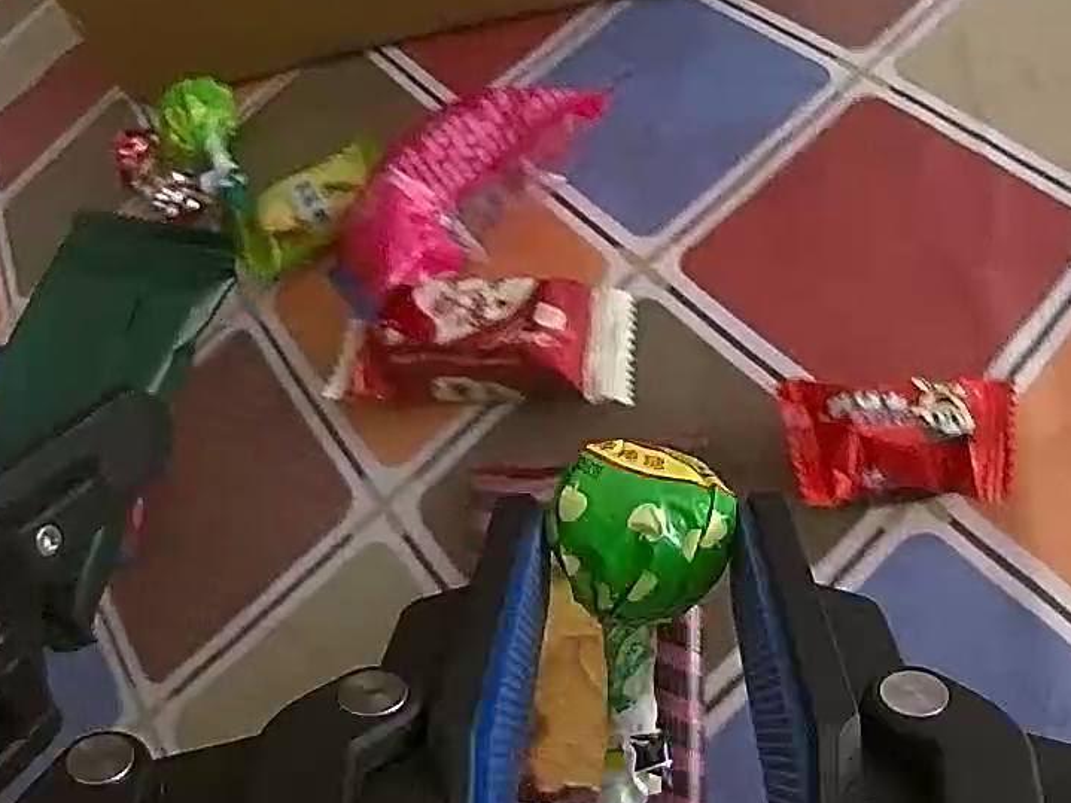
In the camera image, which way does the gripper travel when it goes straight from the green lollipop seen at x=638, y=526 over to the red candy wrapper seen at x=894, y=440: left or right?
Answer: right
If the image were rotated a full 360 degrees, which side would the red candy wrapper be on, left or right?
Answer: right
